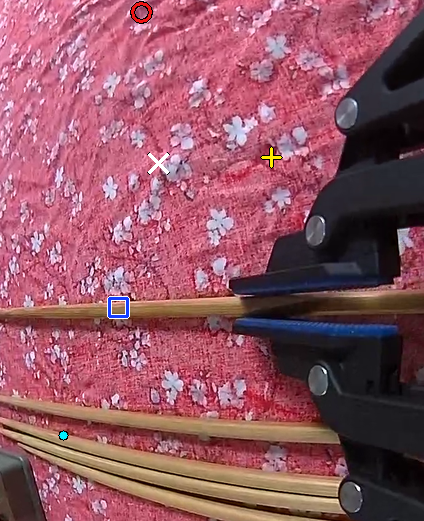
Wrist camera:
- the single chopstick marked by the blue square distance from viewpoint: 0.17 m
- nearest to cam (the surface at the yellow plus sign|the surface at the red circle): the surface at the yellow plus sign
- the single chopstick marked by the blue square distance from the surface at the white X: 0.07 m
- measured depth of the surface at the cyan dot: 0.18 m
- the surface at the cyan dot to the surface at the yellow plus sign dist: 0.18 m
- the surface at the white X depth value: 0.16 m
